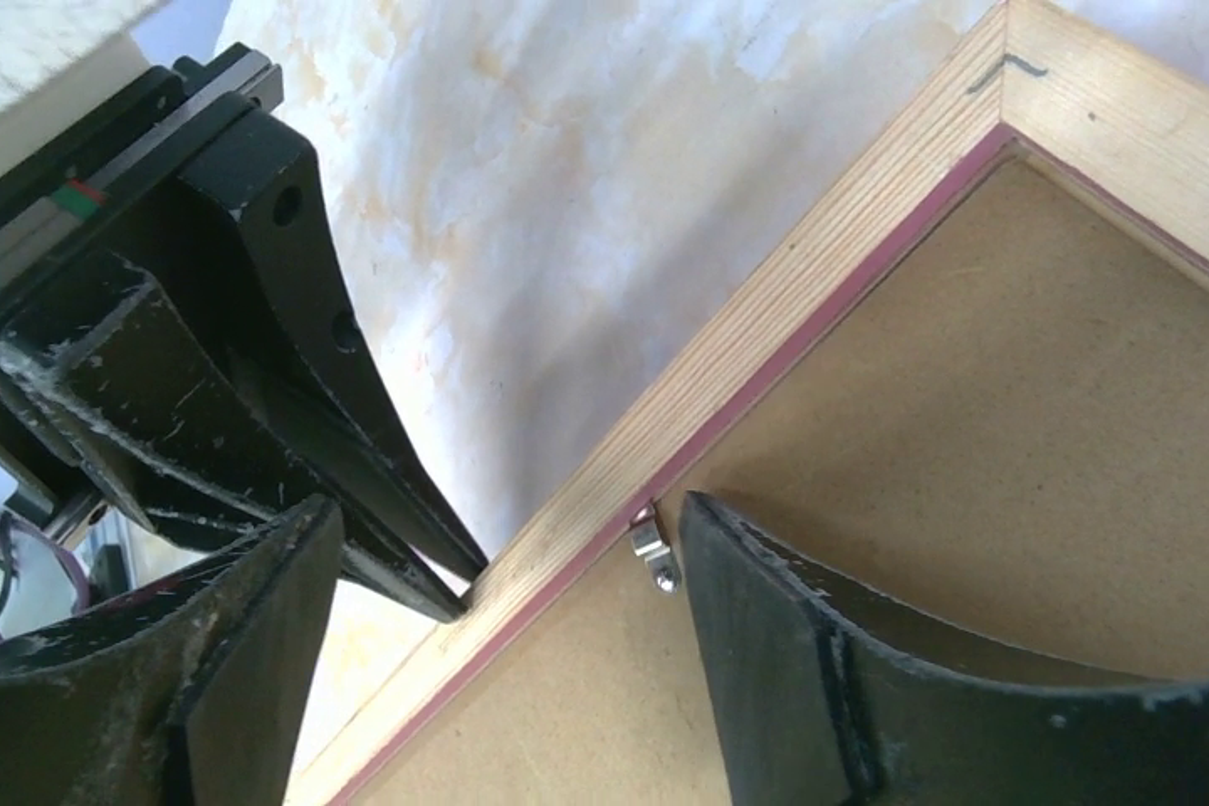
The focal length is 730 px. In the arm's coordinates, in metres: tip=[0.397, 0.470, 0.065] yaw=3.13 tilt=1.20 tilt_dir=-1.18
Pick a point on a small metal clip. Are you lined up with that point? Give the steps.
Small metal clip: at (645, 533)
Where the gripper would land, going straight down: (577, 510)
Error right in the image ≈ 0.014 m
Error up in the image ≈ -0.005 m
Image right, in the arm's axes = (cos(yaw), sin(yaw)) = (cos(3.13), sin(3.13)) = (-1.000, 0.012)
Image up, in the arm's axes = (-sin(yaw), cos(yaw)) = (-0.012, -1.000)
Move = error right * image right + error up * image up = 0.014 * (-1.000, 0.012) + (-0.005) * (-0.012, -1.000) = (-0.014, 0.005) m
Target = tip + move = (0.397, 0.470) + (-0.014, 0.005) = (0.383, 0.475) m
Distance to move = sqrt((-0.014)^2 + 0.005^2) = 0.015 m
Lined up (within 0.02 m)? 0.015 < 0.02, so yes
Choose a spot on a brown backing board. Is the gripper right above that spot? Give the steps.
Brown backing board: at (1025, 370)
Where the gripper would land, going straight down: (577, 510)
Error right in the image ≈ 0.086 m
Error up in the image ≈ 0.021 m
Image right, in the arm's axes = (cos(yaw), sin(yaw)) = (cos(3.13), sin(3.13)) = (-1.000, 0.012)
Image up, in the arm's axes = (-sin(yaw), cos(yaw)) = (-0.012, -1.000)
Move = error right * image right + error up * image up = 0.086 * (-1.000, 0.012) + 0.021 * (-0.012, -1.000) = (-0.086, -0.020) m
Target = tip + move = (0.397, 0.470) + (-0.086, -0.020) = (0.311, 0.450) m
Distance to move = sqrt((-0.086)^2 + (-0.020)^2) = 0.088 m
Lined up (within 0.02 m)? 0.088 >= 0.02, so no
